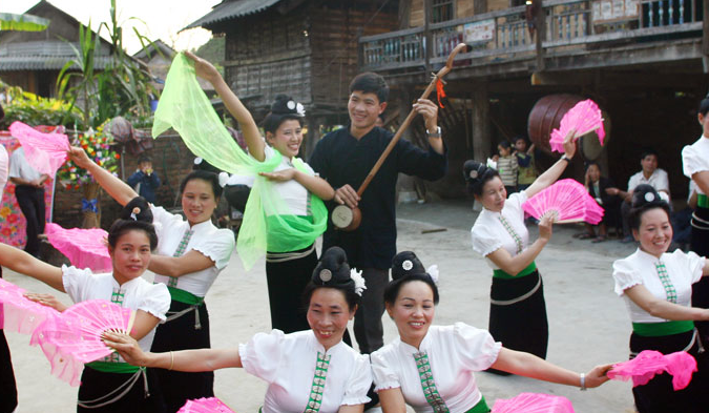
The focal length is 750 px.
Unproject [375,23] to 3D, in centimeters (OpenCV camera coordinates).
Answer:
(52, -457, 1866)

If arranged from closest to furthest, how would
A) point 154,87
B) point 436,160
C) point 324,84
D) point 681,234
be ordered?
point 436,160 < point 681,234 < point 154,87 < point 324,84

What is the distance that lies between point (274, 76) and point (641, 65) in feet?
35.8

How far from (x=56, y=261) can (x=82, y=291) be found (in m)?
7.15

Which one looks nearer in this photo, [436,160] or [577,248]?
[436,160]

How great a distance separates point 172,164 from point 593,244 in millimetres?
7165

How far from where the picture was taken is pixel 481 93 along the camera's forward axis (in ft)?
45.6

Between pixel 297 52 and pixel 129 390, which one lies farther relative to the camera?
pixel 297 52

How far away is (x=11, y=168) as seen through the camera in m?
8.75

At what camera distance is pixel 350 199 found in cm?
399

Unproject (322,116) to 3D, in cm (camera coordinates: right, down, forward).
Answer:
(-79, -226, 1867)

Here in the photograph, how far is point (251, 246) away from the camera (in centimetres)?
370

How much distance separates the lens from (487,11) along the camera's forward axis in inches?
555

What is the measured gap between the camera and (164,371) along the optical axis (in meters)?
3.42

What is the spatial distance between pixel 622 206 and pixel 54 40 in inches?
1053

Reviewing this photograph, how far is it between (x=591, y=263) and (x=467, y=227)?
12.3 ft

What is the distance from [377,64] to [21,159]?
7772 millimetres

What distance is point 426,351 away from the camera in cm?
277

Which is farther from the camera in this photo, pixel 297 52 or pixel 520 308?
pixel 297 52

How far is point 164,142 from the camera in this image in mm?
13007

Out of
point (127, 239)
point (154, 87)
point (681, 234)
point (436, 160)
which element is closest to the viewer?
point (127, 239)

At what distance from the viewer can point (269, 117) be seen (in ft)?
12.7

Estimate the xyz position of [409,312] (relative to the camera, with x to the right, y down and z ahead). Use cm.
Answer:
(20, 39, 275)
